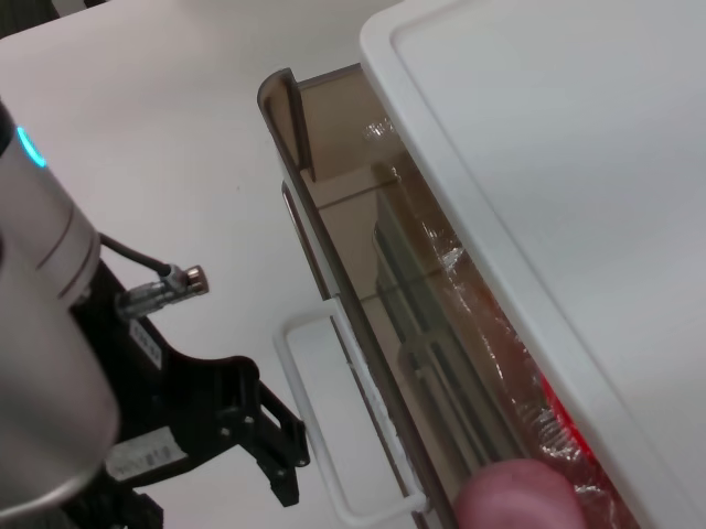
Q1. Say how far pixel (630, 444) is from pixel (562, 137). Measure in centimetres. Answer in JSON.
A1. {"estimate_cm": 12.6}

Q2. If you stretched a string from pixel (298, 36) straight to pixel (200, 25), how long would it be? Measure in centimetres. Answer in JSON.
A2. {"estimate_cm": 10.2}

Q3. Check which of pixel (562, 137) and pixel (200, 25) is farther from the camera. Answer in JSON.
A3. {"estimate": "pixel (200, 25)"}

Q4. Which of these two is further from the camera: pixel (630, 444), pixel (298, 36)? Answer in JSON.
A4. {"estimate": "pixel (298, 36)"}

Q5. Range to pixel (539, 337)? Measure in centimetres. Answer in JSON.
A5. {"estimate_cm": 24.4}

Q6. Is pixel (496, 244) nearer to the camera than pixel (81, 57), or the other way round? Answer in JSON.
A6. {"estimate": "pixel (496, 244)"}

